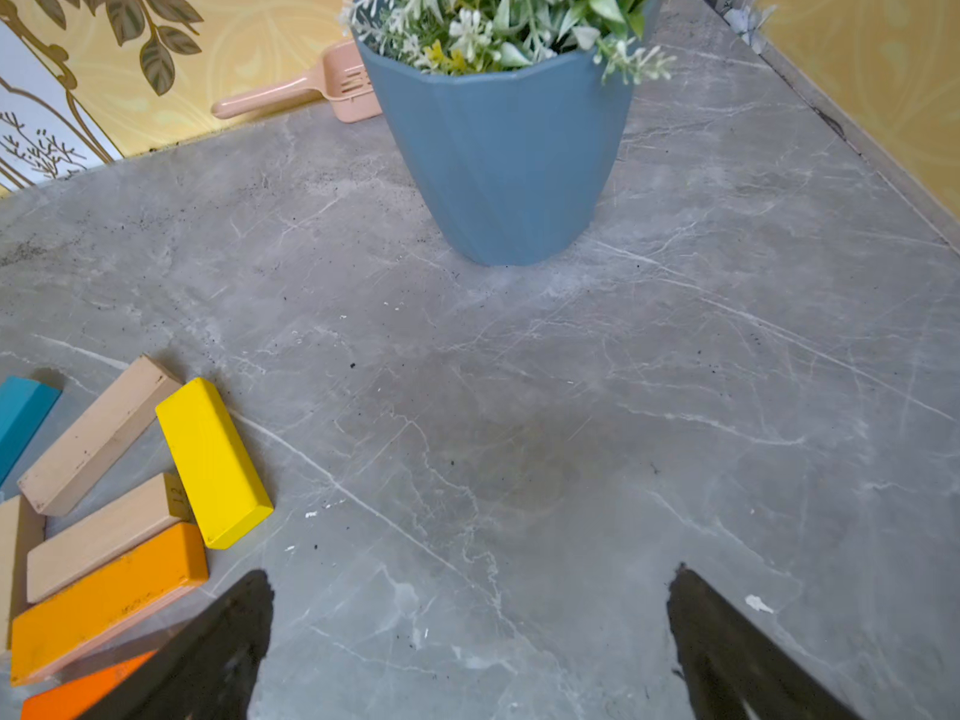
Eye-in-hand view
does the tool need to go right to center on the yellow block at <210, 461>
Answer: Nope.
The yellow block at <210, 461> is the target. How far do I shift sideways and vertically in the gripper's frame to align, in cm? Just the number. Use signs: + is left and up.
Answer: 13.8, -5.6
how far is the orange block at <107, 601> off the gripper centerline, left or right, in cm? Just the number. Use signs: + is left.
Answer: 17.6
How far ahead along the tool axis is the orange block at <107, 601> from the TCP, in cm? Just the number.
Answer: 6.6
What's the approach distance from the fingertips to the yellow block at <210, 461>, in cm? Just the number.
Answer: 11.1
